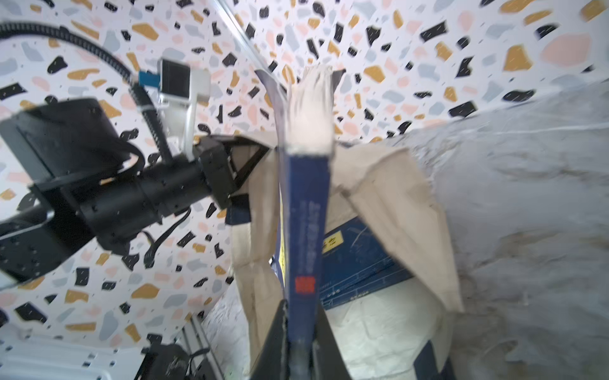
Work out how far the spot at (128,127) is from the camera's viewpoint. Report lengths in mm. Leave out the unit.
596

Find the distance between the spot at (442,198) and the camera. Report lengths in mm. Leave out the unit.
397

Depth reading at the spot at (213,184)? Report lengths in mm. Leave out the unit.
234

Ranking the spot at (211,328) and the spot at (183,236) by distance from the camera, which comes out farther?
spot at (183,236)

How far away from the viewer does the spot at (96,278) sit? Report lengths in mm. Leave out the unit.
542

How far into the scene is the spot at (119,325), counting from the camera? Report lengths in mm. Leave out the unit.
564

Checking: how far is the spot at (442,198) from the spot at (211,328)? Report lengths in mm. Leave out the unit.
626

